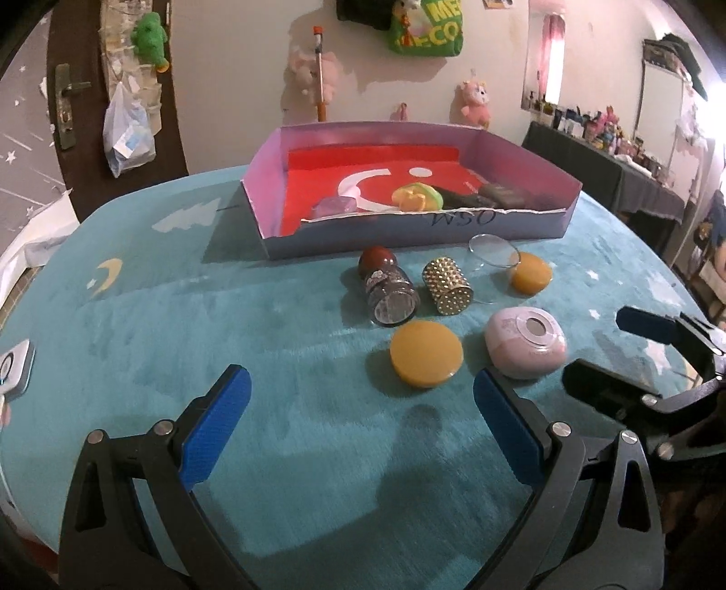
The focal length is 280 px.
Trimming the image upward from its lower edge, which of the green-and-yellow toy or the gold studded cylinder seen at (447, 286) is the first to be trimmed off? the gold studded cylinder
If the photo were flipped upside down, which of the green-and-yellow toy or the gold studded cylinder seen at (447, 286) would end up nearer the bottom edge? the green-and-yellow toy
